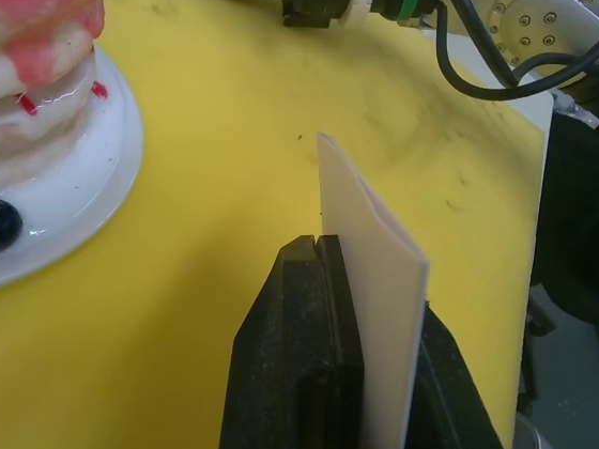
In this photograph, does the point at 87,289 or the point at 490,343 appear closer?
the point at 87,289

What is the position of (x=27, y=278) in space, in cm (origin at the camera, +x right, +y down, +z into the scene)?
(-7.2, 1.4, 11.0)

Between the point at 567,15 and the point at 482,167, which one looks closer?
the point at 567,15

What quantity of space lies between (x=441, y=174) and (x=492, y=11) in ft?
0.310

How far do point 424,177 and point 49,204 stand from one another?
18.8cm

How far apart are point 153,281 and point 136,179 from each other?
0.130 feet

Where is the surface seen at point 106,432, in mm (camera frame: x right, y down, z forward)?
(-46, 49, 99)

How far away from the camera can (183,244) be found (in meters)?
0.139

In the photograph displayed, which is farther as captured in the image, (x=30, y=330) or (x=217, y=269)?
(x=217, y=269)

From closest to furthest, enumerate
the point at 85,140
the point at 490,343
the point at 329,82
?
the point at 85,140, the point at 490,343, the point at 329,82

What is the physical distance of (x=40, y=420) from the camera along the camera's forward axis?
3.73 inches

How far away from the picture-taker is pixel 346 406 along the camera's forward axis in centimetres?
6.2

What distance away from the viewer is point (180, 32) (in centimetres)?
20.0

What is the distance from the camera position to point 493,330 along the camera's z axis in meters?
0.195

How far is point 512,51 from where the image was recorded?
0.240m

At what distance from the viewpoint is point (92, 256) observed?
12.2cm

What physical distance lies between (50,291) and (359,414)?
90mm

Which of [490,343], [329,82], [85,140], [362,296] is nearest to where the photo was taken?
[362,296]

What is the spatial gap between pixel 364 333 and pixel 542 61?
23.3 centimetres

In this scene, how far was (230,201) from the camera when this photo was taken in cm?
15.8

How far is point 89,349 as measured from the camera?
0.108m

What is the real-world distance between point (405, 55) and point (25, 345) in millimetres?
312

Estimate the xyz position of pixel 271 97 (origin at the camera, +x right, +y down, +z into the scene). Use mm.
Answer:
(-14, -63, 207)
